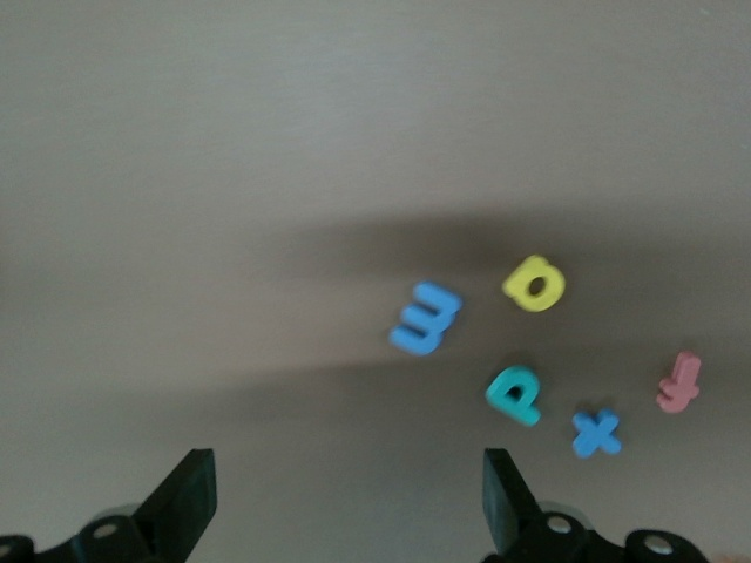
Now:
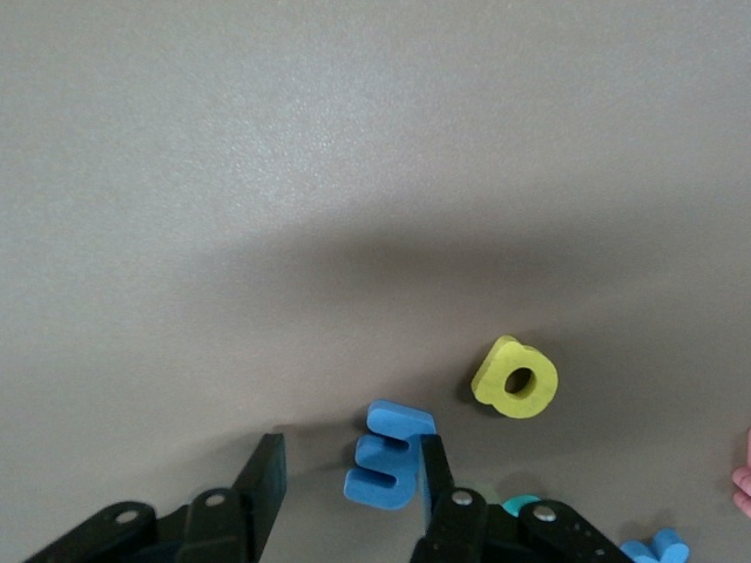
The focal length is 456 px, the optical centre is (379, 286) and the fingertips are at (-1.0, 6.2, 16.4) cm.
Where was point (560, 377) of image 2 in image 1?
[565, 287]
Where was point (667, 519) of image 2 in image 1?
[609, 402]
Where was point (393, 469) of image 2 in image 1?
[426, 327]
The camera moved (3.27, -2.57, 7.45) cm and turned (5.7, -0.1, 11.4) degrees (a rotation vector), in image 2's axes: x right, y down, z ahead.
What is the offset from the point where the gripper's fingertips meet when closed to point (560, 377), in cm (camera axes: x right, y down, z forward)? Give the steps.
In image 1: (565, 287)
Lens distortion: small
Without the rotation = (565, 287) rotated by (-5.7, 0.1, -11.4) degrees = (567, 295)
Shift in y = 295 - 377 = -82 px
Pixels from centre = 295 - 286 = 9 px
Depth = (focal length * move down - pixels from centre * move ahead) / shift = (456 * (-2.57) - 9 * 7.45) / (-82) = (-1171.92 - 67.05) / (-82) = -1238.97 / (-82) = 15.1 cm
Right of the camera = (x - centre x) * depth / focal length = (560 - 379) * 15.1 / 456 = 6.0 cm
Down from the camera = (y - centre y) * depth / focal length = (377 - 286) * 15.1 / 456 = 3.0 cm
From the fingertips = (right, down, depth) - fingertips = (6.0, 3.0, 15.1) - (-1.0, 6.2, 16.4) = (7.0, -3.2, -1.3) cm
Between the fingers? no
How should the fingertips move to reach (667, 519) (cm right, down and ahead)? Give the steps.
In image 1: (609, 402)
Lens distortion: small
Without the rotation = (609, 402) rotated by (-5.7, 0.1, -11.4) degrees = (639, 402)
Shift in y = 402 - 519 = -117 px
Pixels from centre = 402 - 286 = 116 px
Depth = (focal length * move down - pixels from centre * move ahead) / shift = (456 * (-2.57) - 116 * 7.45) / (-117) = (-1171.92 - 864.2) / (-117) = -2036.12 / (-117) = 17.4 cm
Right of the camera: about 11.1 cm
Down from the camera: about 9.0 cm
From the fingertips = (right, down, depth) - fingertips = (11.1, 9.0, 17.4) - (-1.0, 6.2, 16.4) = (12.1, 2.8, 1.0) cm
Between the fingers? no
